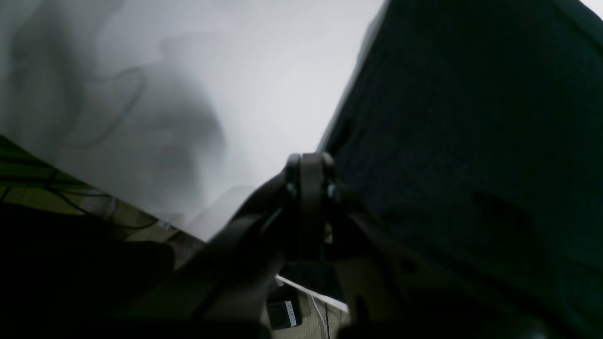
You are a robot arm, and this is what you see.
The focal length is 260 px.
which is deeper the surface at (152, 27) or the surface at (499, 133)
The surface at (152, 27).

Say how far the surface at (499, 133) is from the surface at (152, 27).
12.1 inches.

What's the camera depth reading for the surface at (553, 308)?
7.3 inches.

